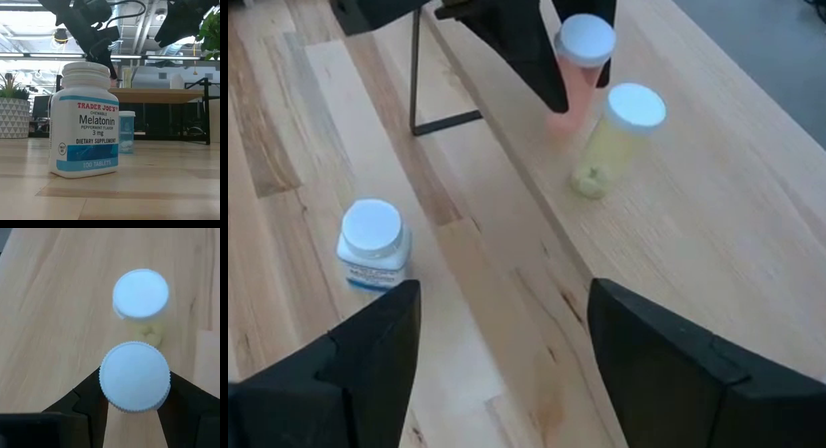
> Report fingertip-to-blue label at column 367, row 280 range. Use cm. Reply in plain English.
Straight-line range from the fingertips to the blue label at column 367, row 280: 24.3 cm.
